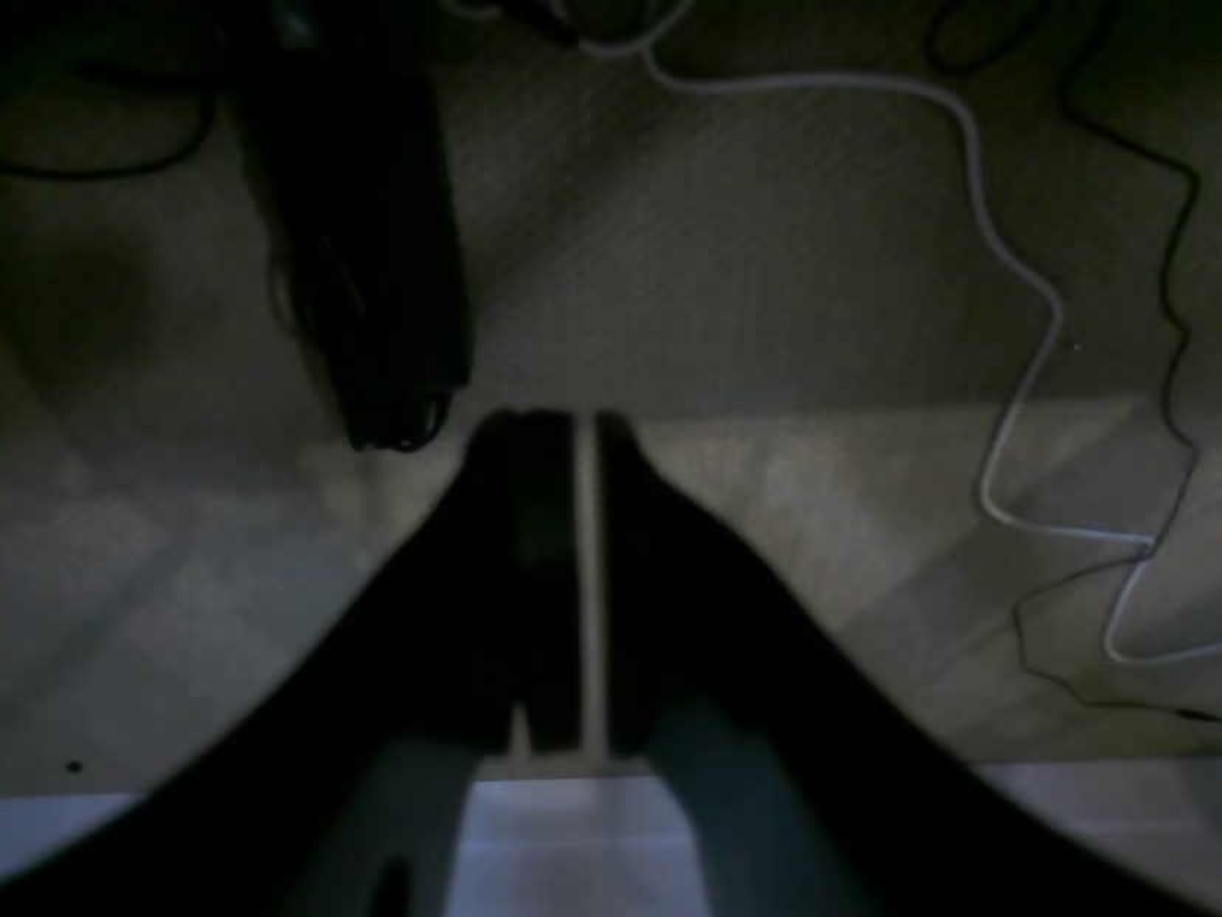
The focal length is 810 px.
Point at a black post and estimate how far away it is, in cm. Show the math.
Position in the image: (374, 268)
Edges: (280, 237), (450, 187)
Size in pixels = sqrt((450 - 280)^2 + (237 - 187)^2) = 177 px
Actual size ≈ 12.2 cm
Depth = focal length * actual size / size in pixels = 810 * 12.2 / 177 = 55.8 cm
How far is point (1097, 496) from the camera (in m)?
0.837
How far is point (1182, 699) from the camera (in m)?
1.115
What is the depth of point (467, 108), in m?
0.550
